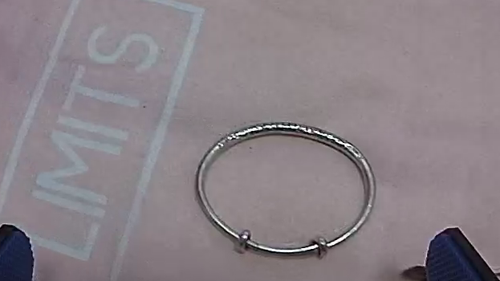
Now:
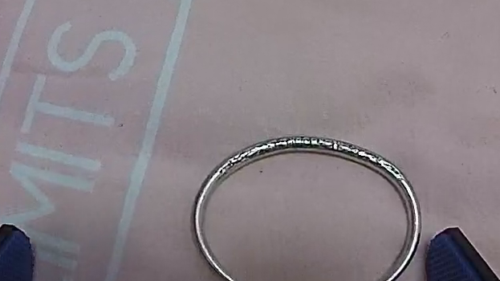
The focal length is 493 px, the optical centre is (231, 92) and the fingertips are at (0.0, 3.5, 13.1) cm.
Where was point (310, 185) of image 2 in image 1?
[289, 159]
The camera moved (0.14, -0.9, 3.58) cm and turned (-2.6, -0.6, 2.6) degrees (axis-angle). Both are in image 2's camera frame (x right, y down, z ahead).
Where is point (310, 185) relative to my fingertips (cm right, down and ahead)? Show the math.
Same point in image 1: (289, 159)
Lens distortion: small
Corrected for the turn = (289, 159) rotated by (2.6, 0.6, -2.6) degrees = (296, 134)
Disparity in y = 134 − 185 = -51 px
Pixels from centre = 134 − 92 = 42 px
Depth = (focal length × move down − pixels from centre × move ahead) ÷ disparity = (493 × (-0.9) − 42 × 3.58) ÷ (-51) = (-443.7 − 150.36) ÷ (-51) = -594.06 ÷ (-51) = 11.6 cm
Right of the camera = (x − centre x) × depth ÷ focal length = (310 − 231) × 11.6 ÷ 493 = 1.9 cm
Down from the camera = (y − centre y) × depth ÷ focal length = (185 − 92) × 11.6 ÷ 493 = 2.2 cm
From the fingertips = (right, down, depth) − fingertips = (1.9, 2.2, 11.6) − (0.0, 3.5, 13.1) = (1.9, -1.3, -1.5) cm
Would closing now pinch that exact spot? maybe
